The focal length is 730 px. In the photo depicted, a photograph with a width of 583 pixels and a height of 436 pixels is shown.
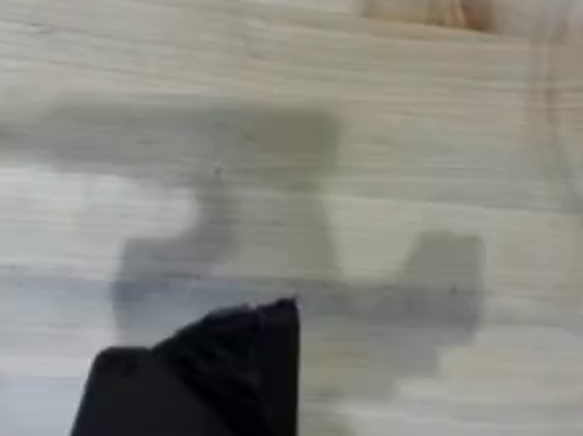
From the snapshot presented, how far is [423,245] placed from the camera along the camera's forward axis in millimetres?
393

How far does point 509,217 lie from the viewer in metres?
0.400

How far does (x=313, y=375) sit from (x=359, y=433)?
0.141 feet

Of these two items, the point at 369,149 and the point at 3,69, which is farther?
the point at 369,149

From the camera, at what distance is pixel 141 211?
366mm

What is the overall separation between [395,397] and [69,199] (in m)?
0.202

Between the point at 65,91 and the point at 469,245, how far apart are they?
0.734 feet

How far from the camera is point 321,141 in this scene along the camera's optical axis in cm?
38.0

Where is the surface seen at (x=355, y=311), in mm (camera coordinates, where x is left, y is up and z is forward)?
(-35, -50, 389)

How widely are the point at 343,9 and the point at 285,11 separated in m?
0.030

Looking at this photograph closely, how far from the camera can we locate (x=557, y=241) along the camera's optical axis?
0.407 meters

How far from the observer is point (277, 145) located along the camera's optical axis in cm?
37.6

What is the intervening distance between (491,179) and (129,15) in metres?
0.206

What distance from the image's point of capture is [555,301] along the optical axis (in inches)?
16.09

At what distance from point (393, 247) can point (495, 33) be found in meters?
0.125

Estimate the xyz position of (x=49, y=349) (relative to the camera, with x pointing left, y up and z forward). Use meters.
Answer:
(0.121, -0.066, 0.362)

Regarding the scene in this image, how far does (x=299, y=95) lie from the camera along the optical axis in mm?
377

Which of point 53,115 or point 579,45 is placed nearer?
point 53,115

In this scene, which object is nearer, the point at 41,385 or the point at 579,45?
the point at 41,385

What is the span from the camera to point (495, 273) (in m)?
0.401

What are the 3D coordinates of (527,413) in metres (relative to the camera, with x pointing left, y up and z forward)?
(-0.135, -0.112, 0.410)
